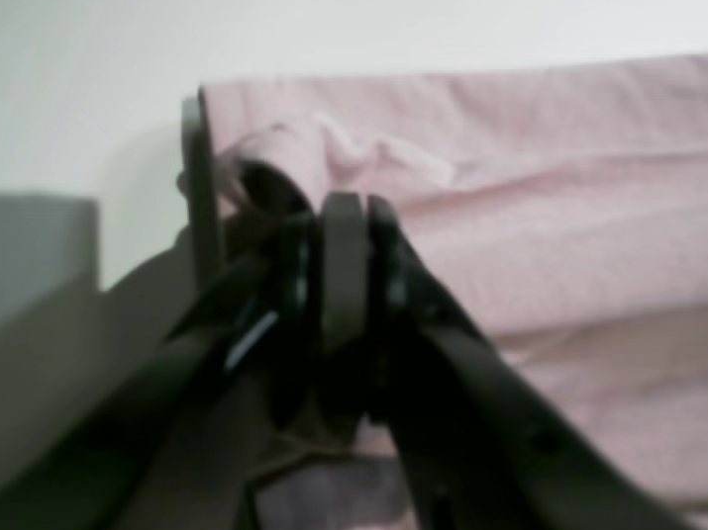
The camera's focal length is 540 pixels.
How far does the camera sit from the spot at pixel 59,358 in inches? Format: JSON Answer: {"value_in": 5.4}
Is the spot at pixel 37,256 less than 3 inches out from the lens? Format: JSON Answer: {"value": false}
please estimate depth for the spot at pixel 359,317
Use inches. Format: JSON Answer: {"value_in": 3.8}
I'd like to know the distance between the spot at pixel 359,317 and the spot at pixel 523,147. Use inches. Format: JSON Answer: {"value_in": 3.8}
